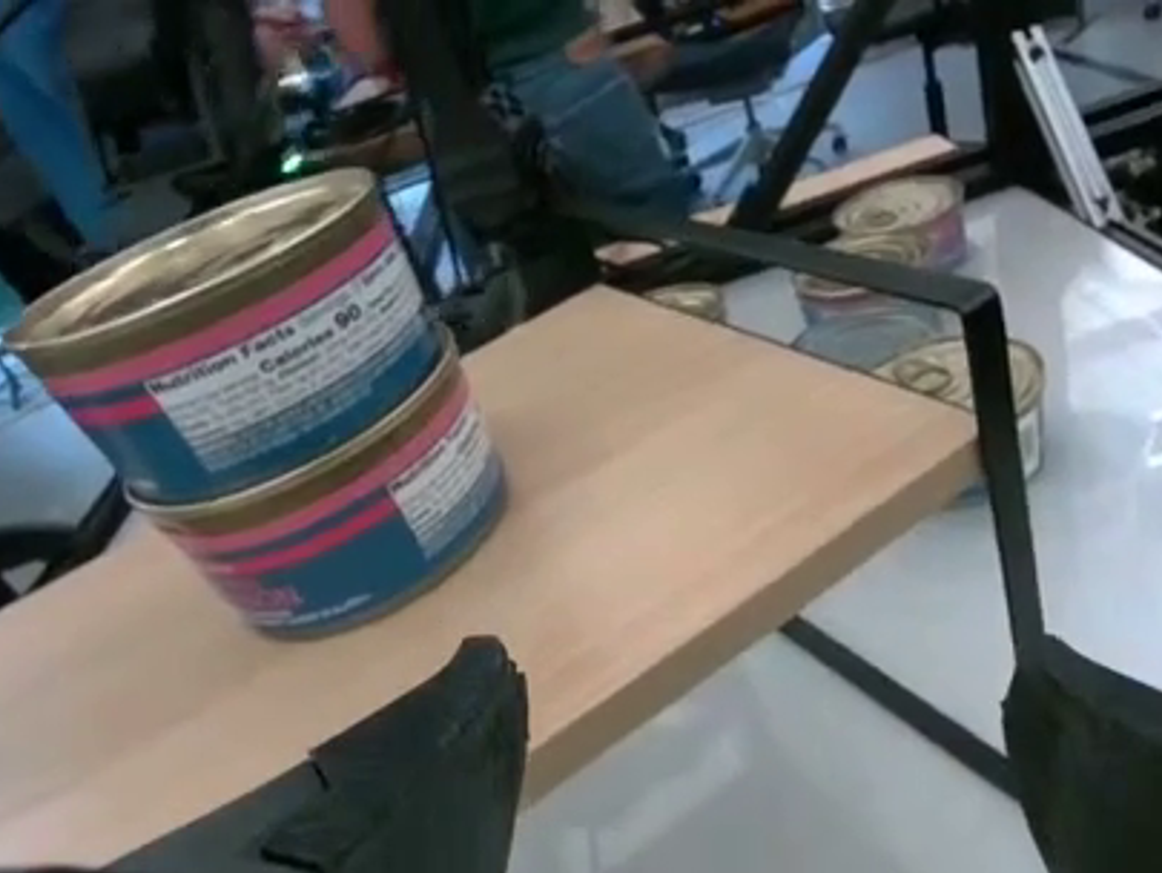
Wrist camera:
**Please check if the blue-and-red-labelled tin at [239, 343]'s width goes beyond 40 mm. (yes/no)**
yes

